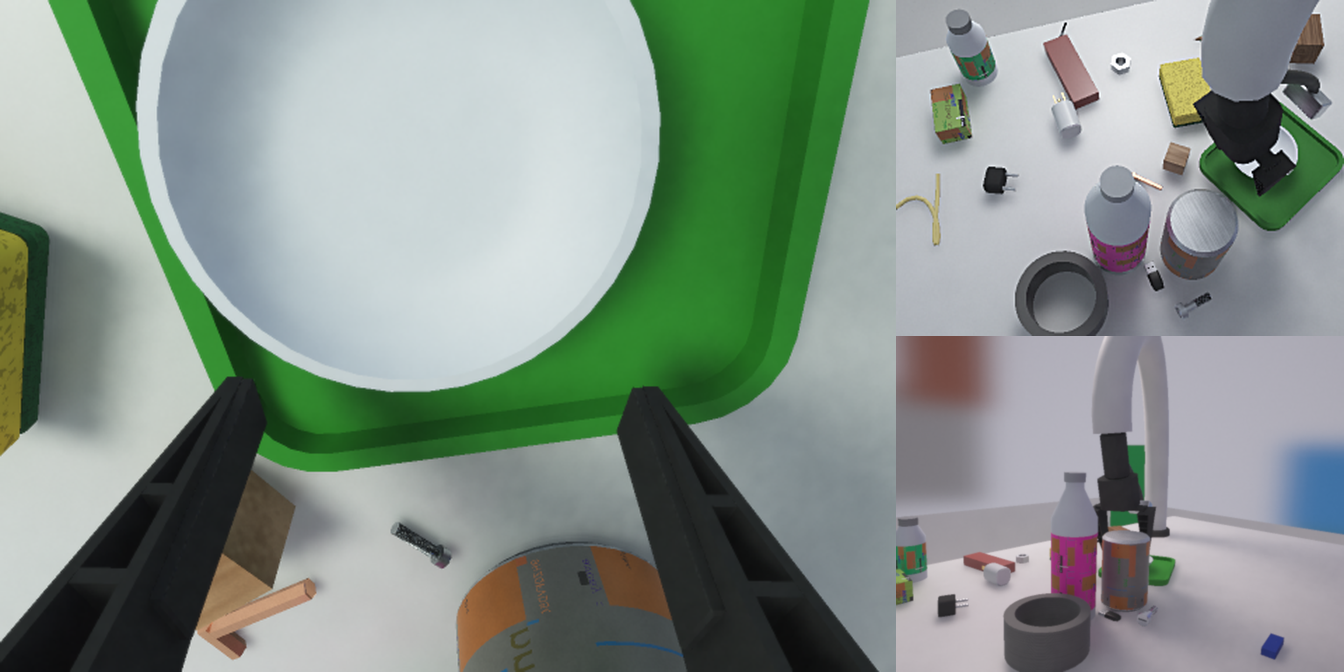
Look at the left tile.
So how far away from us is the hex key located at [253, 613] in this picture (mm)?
170mm.

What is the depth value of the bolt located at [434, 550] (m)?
0.161m.

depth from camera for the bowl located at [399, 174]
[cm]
10.4cm.

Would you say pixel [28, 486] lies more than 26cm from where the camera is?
No.

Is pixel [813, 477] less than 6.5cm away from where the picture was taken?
No.

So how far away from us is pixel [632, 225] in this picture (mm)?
94mm.

